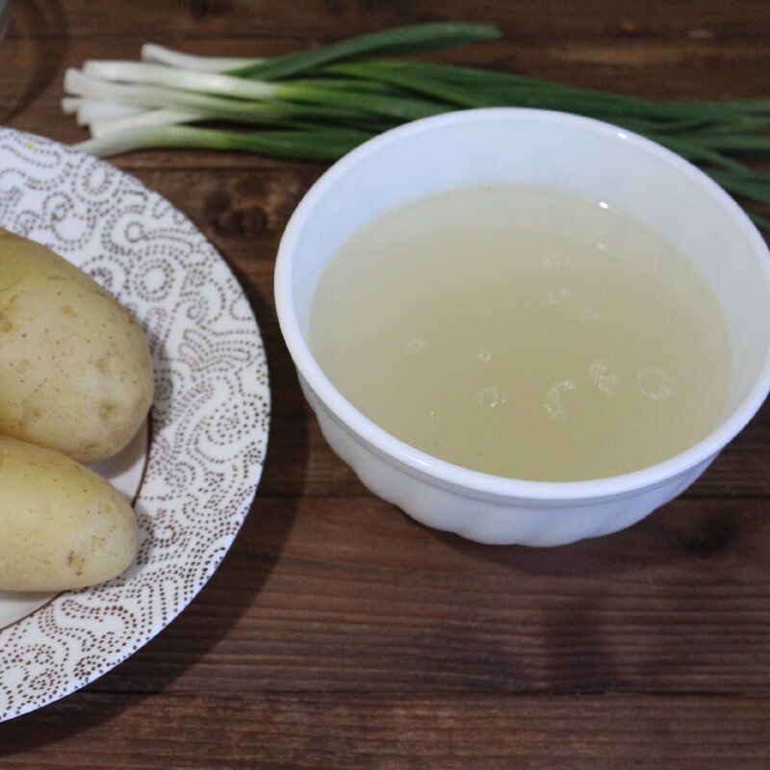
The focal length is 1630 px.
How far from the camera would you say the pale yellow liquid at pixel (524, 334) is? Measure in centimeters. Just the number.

49.6

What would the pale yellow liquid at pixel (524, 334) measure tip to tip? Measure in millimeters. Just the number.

127

